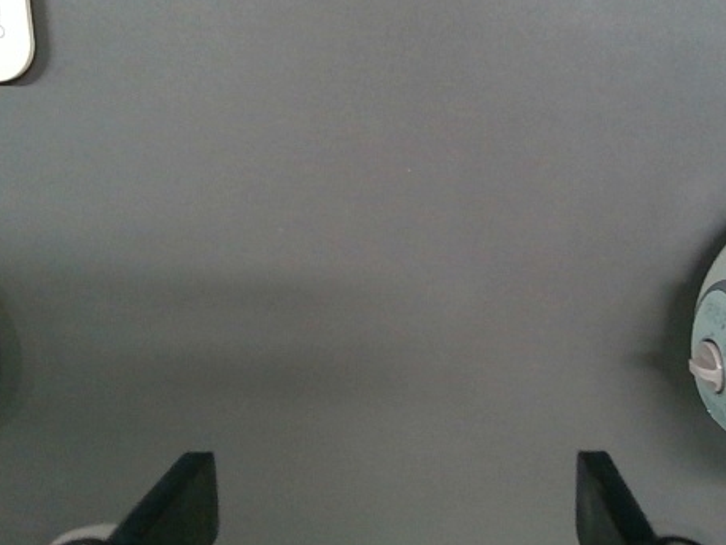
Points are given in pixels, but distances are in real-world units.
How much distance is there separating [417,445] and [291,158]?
0.29 meters

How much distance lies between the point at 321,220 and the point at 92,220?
8.27 inches

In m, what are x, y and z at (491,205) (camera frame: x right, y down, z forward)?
(0.111, -0.058, 0.521)

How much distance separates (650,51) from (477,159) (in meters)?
0.16

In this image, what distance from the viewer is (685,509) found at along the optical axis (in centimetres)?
56.9

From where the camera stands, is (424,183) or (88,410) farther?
(88,410)

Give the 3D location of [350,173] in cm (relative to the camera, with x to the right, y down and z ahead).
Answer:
(-1.0, -8.5, 53.2)

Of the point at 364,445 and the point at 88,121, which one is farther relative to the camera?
the point at 364,445

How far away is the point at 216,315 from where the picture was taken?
58.6 centimetres

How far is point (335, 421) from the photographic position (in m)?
0.60

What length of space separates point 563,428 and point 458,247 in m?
0.20

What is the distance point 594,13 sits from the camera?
467 mm

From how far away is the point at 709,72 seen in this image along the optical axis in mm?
465

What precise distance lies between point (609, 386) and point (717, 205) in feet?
0.61

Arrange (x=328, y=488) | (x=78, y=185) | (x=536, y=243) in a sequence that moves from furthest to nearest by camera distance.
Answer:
(x=328, y=488) > (x=78, y=185) > (x=536, y=243)

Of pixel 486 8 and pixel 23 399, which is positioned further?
pixel 23 399

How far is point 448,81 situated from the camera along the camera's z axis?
1.637 feet

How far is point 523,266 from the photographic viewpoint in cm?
53.1

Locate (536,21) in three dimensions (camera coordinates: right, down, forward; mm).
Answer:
(139, -202, 476)

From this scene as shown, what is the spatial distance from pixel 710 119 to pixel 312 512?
0.52 meters

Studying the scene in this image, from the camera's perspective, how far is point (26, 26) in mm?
537

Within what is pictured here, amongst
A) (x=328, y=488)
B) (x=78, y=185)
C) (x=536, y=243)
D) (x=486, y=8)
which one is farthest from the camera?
(x=328, y=488)

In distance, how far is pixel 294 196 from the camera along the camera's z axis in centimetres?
54.5
